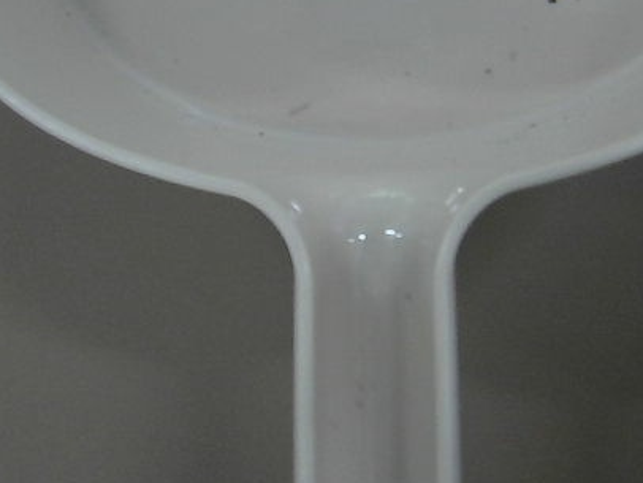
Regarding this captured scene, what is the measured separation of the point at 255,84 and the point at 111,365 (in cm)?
13.5

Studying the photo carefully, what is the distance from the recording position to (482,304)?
0.830 ft

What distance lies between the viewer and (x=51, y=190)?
0.896 ft

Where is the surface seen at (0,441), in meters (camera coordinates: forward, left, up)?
(0.284, 0.123, -0.076)

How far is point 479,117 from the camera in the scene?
0.601 ft

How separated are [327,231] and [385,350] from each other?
0.027 m

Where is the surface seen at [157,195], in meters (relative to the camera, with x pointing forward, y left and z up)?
(0.267, 0.060, 0.017)

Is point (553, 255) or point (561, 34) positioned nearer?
point (561, 34)

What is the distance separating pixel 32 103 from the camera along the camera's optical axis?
0.509 feet

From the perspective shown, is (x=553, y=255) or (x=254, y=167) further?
(x=553, y=255)

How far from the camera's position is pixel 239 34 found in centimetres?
19.4

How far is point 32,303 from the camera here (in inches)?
10.93

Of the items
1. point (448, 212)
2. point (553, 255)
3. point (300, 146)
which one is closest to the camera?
point (448, 212)

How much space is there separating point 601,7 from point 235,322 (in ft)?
0.518

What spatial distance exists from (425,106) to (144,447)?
0.169m

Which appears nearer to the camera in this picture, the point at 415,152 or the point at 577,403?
the point at 415,152

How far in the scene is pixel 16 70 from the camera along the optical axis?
0.161m

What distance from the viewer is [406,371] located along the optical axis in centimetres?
15.0

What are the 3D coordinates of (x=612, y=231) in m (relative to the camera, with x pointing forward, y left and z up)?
(0.245, -0.096, 0.003)

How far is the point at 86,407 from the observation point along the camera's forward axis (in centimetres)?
27.8

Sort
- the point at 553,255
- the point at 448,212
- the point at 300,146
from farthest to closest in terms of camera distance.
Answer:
the point at 553,255, the point at 300,146, the point at 448,212

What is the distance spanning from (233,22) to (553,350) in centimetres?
15.0

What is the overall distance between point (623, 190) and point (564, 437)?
0.086 metres
